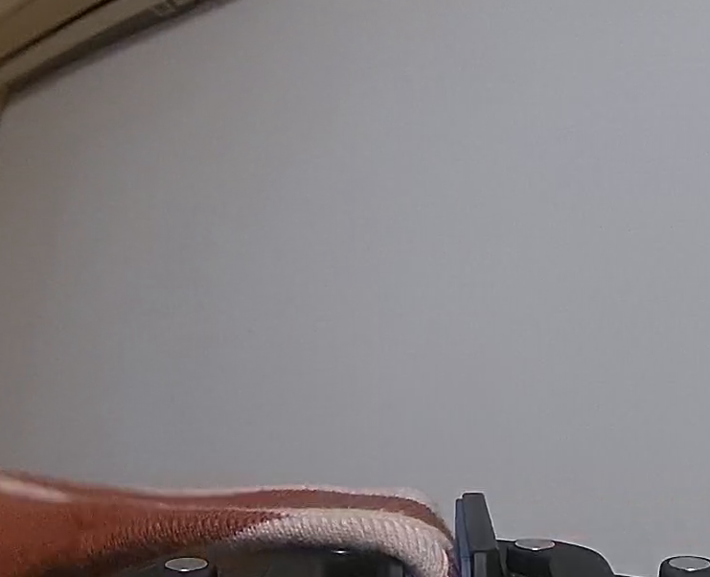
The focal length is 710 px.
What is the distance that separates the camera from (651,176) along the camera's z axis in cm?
72.8

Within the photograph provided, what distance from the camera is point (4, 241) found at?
136.5 centimetres

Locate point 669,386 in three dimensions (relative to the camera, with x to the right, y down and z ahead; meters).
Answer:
(0.304, 0.094, 0.654)

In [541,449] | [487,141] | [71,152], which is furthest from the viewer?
[71,152]

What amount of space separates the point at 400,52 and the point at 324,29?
0.16 m

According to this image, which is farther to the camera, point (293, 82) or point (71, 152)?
point (71, 152)

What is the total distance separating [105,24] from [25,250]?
18.48 inches

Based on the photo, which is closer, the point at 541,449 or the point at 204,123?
the point at 541,449

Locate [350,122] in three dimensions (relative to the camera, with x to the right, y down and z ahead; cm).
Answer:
(-0.9, -22.4, 96.7)

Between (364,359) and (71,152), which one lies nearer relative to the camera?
(364,359)

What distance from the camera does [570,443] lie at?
689 mm

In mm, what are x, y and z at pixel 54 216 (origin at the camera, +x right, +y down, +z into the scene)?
(-567, -140, 1281)

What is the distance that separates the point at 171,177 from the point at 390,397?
0.55 m

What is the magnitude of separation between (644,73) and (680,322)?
30.2 centimetres

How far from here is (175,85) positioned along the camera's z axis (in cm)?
120.3

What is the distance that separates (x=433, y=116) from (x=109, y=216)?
1.956 feet

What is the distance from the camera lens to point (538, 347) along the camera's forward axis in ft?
2.42

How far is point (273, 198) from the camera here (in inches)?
39.11

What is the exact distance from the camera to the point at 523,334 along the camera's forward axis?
75.0 cm

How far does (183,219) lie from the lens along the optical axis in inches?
42.52

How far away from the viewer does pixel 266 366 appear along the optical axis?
35.87 inches

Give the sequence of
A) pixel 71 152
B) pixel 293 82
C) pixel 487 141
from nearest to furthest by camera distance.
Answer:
pixel 487 141 → pixel 293 82 → pixel 71 152

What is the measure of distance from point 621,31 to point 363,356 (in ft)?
1.64
